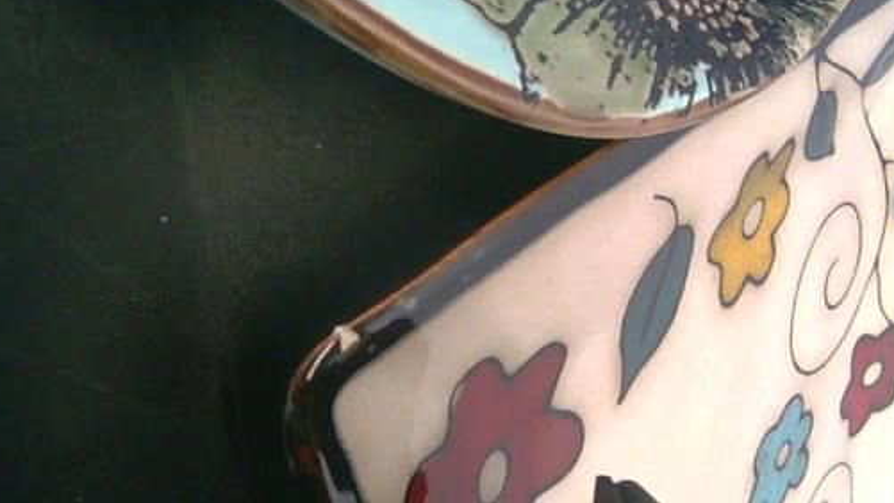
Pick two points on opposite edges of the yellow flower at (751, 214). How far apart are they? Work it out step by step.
Actual size ≈ 3.1 cm
Endpoints: (726, 305), (768, 158)
Apparent size = √((768 - 726)² + (305 - 158)²) = 153 px
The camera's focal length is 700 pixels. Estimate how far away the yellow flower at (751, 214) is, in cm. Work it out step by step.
Depth = focal length × actual size / apparent size = 700 × 3.1 / 153 = 14.2 cm
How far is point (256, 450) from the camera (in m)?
0.087
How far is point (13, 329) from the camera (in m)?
0.066
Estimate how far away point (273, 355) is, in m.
0.086
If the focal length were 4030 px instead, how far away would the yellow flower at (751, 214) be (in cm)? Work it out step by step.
Depth = focal length × actual size / apparent size = 4030 × 3.1 / 153 = 81.7 cm
